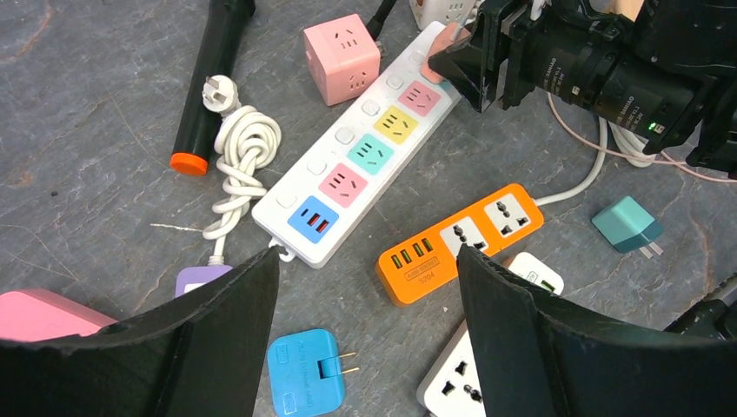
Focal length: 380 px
Prompt: Of the orange power strip and the pink socket cube near 344,56, which would the gripper's fingertips have to travel a shorter distance to reach?
Response: the orange power strip

Prompt: Does a move to the right take the gripper toward the white plug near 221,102? True or false?
Response: false

Prompt: In the frame, which way do you look from the white plug to find the orange power strip: down or up?
Response: down

